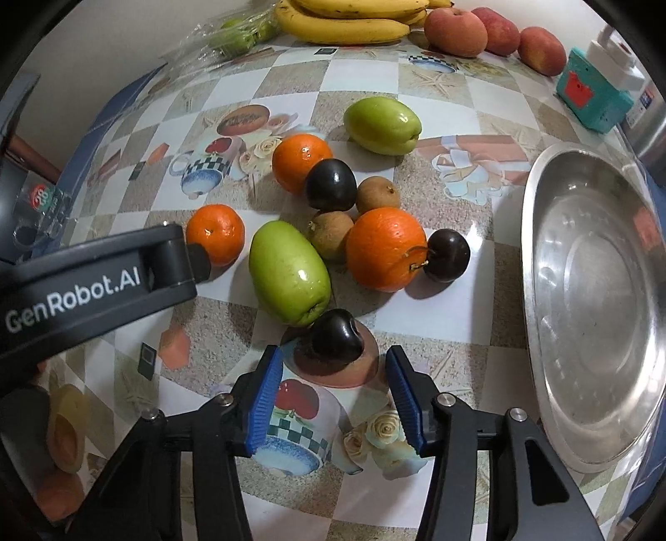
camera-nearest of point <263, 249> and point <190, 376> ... point <263, 249>
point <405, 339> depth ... 13.0 cm
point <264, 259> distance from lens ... 11.6 cm
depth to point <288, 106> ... 17.9 cm
